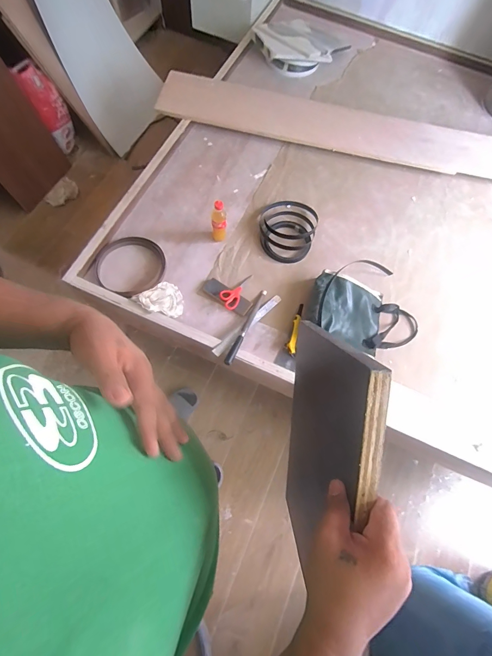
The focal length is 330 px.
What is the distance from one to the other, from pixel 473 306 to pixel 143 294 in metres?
1.189

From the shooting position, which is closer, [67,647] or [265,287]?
[67,647]

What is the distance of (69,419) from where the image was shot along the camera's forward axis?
255 mm

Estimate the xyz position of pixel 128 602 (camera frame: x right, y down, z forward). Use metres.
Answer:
(-0.075, 0.176, 0.209)

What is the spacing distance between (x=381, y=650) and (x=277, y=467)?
610 mm

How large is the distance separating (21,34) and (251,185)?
44.93 inches

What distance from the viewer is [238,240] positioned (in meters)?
1.243

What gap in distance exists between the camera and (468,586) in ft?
3.685

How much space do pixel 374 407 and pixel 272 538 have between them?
1128mm

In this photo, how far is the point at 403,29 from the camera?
163.1 centimetres

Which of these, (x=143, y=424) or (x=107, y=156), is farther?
(x=107, y=156)

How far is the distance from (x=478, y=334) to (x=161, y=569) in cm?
128.9

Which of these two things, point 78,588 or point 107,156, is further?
point 107,156

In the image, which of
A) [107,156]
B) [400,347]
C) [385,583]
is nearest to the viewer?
[385,583]

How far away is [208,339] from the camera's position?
1.083m

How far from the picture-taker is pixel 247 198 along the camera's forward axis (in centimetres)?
132.0

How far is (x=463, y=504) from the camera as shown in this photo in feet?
4.134

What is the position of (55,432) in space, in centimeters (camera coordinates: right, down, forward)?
(-13.6, 7.5, 23.5)

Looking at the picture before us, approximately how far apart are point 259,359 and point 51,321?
2.488ft

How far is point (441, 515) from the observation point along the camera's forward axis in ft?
4.134

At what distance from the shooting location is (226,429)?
1323mm

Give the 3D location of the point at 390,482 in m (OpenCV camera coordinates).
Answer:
(0.568, 0.609, 1.289)

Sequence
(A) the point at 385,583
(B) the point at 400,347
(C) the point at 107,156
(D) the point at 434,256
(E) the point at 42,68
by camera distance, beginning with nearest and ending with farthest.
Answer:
(A) the point at 385,583
(B) the point at 400,347
(D) the point at 434,256
(E) the point at 42,68
(C) the point at 107,156
